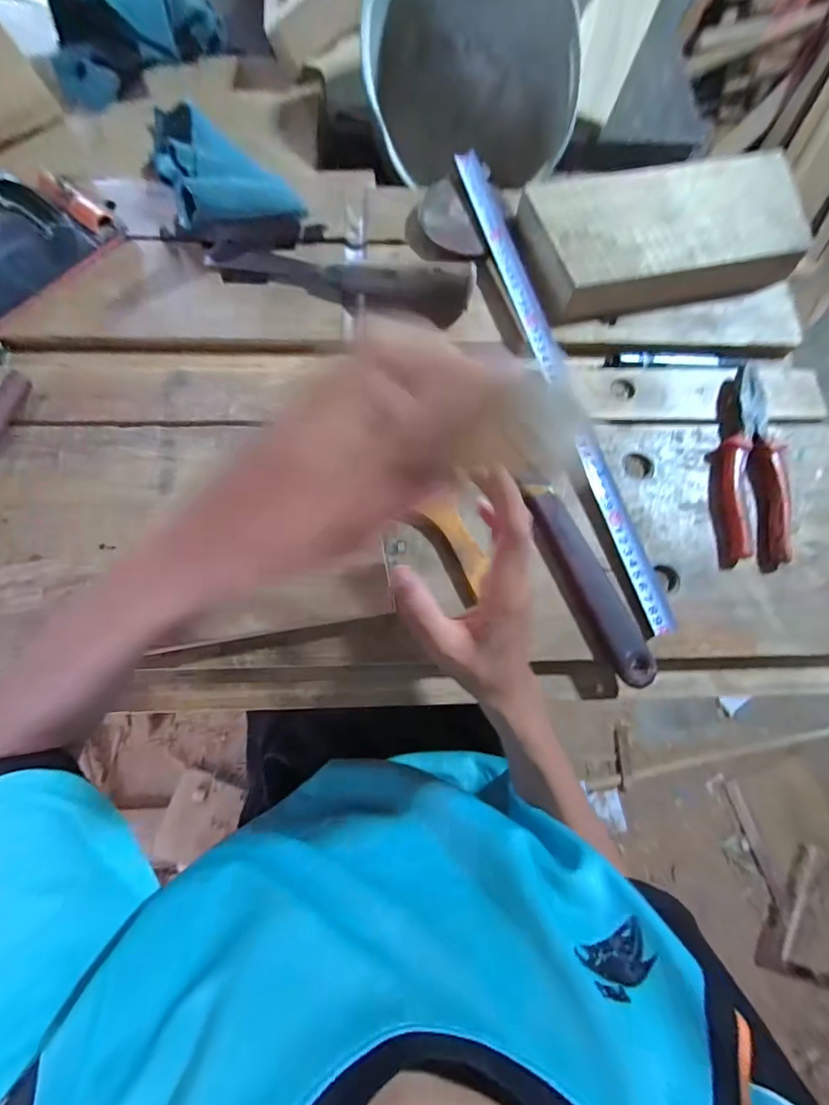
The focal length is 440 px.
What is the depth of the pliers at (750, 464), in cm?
37.3
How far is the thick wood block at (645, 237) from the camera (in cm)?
41.9
